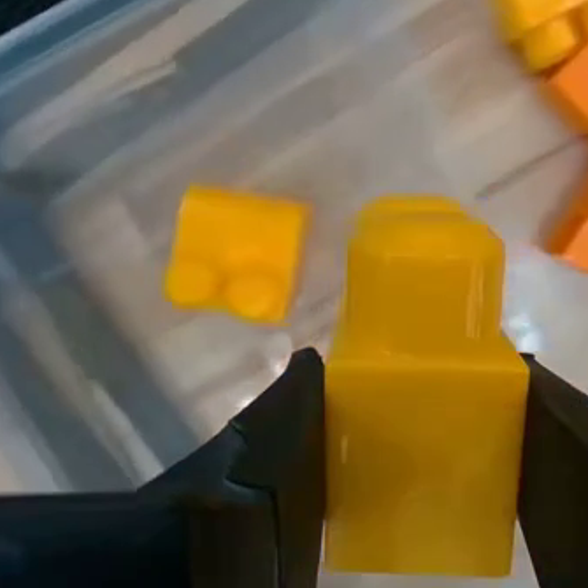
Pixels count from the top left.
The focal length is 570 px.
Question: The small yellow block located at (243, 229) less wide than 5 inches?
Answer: Yes

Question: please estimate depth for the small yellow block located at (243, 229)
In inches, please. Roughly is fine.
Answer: 12

